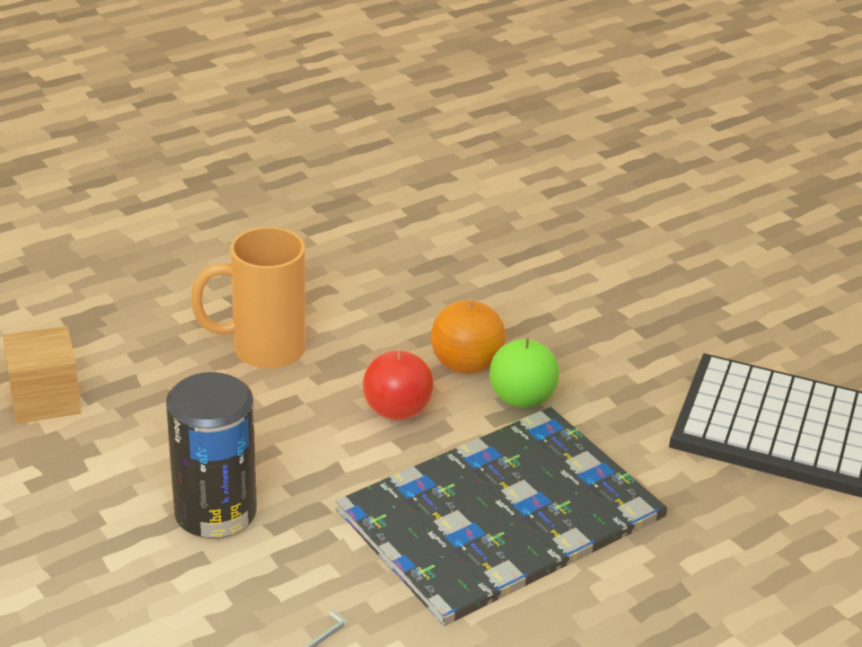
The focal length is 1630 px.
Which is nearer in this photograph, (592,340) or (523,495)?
(523,495)

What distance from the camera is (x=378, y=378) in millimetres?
1383

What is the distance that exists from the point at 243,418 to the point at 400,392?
0.19 meters

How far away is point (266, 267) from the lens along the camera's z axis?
4.598 ft

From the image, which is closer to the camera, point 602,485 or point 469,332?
point 602,485

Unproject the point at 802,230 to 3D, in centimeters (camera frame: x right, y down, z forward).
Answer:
(38.5, -9.6, 168.7)

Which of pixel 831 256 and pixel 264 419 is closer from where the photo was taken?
pixel 264 419

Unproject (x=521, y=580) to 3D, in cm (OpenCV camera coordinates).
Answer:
(6.9, 19.8, 125.2)

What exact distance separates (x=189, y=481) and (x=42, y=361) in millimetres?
206

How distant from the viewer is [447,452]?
1.37m

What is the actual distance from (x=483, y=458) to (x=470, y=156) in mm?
512

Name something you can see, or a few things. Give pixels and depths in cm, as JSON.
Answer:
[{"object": "mug", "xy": [261, 296], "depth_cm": 141.9}, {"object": "can", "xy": [212, 454], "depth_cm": 123.0}]

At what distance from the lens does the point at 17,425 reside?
1388 millimetres

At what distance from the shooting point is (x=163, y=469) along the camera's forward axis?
1351mm

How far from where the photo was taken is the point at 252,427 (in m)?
1.25

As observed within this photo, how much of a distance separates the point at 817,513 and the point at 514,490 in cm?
25.1

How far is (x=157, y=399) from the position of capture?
1.42 metres

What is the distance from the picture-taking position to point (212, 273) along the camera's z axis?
1425 millimetres
